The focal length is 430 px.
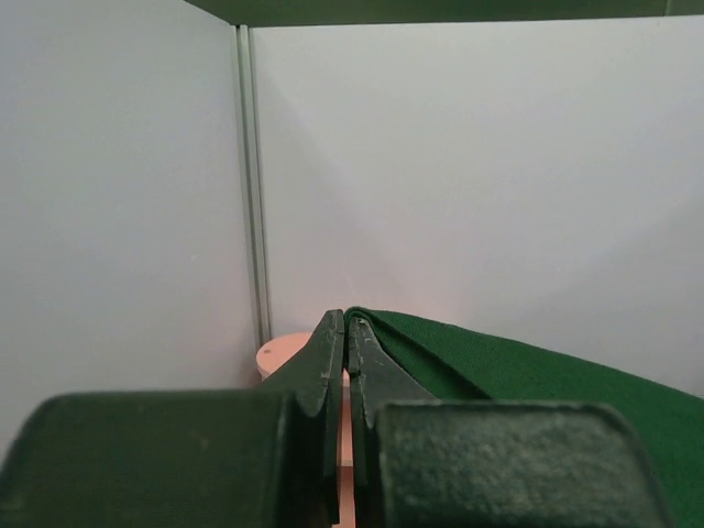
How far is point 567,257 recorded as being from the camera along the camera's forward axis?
803mm

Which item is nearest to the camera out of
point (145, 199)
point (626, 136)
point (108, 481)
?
point (108, 481)

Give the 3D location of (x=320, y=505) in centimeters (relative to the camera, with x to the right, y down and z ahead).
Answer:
(-0.5, 3.4, 6.1)

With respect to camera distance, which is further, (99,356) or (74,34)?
(99,356)

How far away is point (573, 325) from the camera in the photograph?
33.02 inches

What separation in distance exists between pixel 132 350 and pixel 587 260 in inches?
30.25

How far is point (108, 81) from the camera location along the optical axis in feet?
1.463

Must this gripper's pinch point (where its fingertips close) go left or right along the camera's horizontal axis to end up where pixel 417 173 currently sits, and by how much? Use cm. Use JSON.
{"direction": "right", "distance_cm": 11.9}

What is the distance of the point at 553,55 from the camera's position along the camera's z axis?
2.326 ft

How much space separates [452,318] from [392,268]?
0.524 ft

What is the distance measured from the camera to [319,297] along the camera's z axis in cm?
88.7

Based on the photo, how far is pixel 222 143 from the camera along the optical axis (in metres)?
0.726

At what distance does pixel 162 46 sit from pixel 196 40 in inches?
3.97

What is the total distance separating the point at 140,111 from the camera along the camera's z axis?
1.645 ft

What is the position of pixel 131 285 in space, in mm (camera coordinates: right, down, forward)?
(-257, 20, 494)

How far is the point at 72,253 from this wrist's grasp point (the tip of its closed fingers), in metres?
0.371

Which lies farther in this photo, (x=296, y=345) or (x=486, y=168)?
(x=296, y=345)

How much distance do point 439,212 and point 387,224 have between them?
0.328ft

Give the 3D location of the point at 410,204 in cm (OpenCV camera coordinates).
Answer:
(10.8, -12.0, 80.8)

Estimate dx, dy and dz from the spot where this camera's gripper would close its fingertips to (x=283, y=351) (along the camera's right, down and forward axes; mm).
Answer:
(-133, 140, 671)

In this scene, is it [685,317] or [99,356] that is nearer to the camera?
[99,356]

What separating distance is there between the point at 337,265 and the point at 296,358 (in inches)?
30.03

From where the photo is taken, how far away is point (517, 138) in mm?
752

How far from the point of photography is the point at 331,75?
2.487 feet

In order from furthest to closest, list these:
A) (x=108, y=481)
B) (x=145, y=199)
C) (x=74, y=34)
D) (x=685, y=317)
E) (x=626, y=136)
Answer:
(x=685, y=317), (x=626, y=136), (x=145, y=199), (x=74, y=34), (x=108, y=481)

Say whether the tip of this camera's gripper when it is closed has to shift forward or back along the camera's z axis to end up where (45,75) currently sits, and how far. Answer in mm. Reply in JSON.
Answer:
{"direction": "forward", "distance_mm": 221}

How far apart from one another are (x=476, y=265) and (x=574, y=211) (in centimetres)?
19.9
